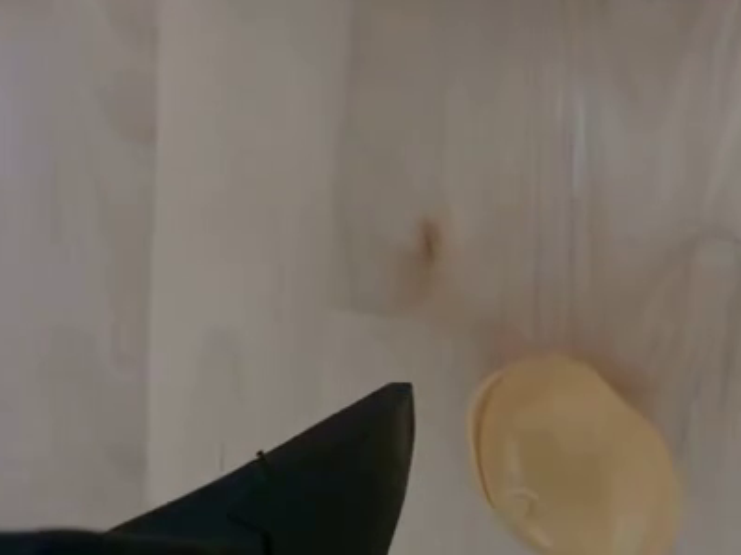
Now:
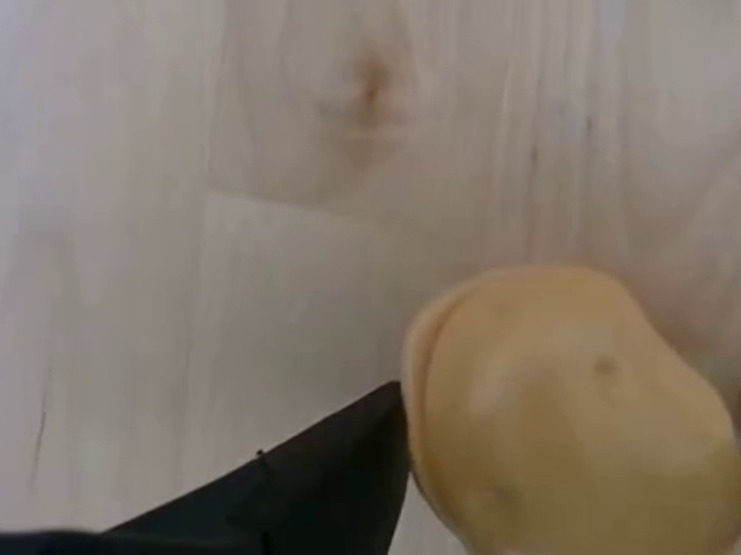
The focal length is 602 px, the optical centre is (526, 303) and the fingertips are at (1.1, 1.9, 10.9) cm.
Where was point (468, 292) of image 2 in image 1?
[501, 377]
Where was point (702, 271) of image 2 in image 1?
[650, 347]
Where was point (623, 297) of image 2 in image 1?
[596, 372]
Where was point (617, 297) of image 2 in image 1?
[592, 372]
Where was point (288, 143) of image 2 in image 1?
[378, 276]
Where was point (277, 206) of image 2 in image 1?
[372, 318]
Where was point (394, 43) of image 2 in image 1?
[441, 210]
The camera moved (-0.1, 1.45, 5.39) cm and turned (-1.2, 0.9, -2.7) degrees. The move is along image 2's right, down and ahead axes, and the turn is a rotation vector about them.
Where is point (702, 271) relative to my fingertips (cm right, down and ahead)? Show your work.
Same point in image 1: (650, 347)
Lens distortion: small
Corrected for the turn = (650, 347) rotated by (1.2, -0.9, 2.7) degrees = (638, 340)
Parallax in y = 340 - 271 = 69 px
Pixels from centre = 340 - 303 = 37 px
Depth = (focal length * move down - pixels from centre * move ahead) / parallax = (602 * 1.45 - 37 * 5.39) / 69 = (872.9 - 199.43) / 69 = 673.47 / 69 = 9.8 cm
Right of the camera = (x - centre x) * depth / focal length = (702 - 526) * 9.8 / 602 = 2.9 cm
Down from the camera = (y - centre y) * depth / focal length = (271 - 303) * 9.8 / 602 = -0.5 cm
Offset = (right, down, depth) - fingertips = (2.9, -0.5, 9.8) - (1.1, 1.9, 10.9) = (1.8, -2.4, -1.1) cm
Between the fingers? no
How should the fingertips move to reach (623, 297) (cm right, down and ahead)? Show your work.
Same point in image 1: (596, 372)
Lens distortion: small
Corrected for the turn = (596, 372) rotated by (1.2, -0.9, 2.7) degrees = (583, 362)
Parallax in y = 362 - 297 = 65 px
Pixels from centre = 362 - 303 = 59 px
Depth = (focal length * move down - pixels from centre * move ahead) / parallax = (602 * 1.45 - 59 * 5.39) / 65 = (872.9 - 318.01) / 65 = 554.89 / 65 = 8.5 cm
Right of the camera = (x - centre x) * depth / focal length = (623 - 526) * 8.5 / 602 = 1.4 cm
Down from the camera = (y - centre y) * depth / focal length = (297 - 303) * 8.5 / 602 = -0.1 cm
Offset = (right, down, depth) - fingertips = (1.4, -0.1, 8.5) - (1.1, 1.9, 10.9) = (0.3, -2.0, -2.4) cm
Between the fingers? no
